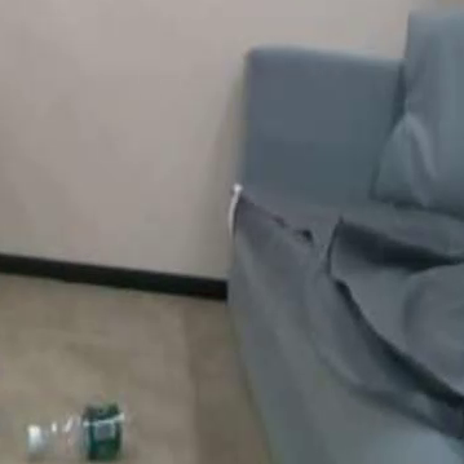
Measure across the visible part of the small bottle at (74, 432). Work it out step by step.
Actual span ≈ 15.4 cm
Edges: (27, 432), (123, 432)
Span in the image = 123 - 27 = 96 px
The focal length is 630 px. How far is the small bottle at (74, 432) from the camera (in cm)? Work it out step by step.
Depth = focal length × actual span / span in the image = 630 × 15.4 / 96 = 101.1 cm
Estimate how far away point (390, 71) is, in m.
1.70
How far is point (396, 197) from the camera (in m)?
1.56
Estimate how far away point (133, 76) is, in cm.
185.2
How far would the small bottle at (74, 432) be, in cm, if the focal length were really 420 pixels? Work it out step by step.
Depth = focal length × actual span / span in the image = 420 × 15.4 / 96 = 67.4 cm
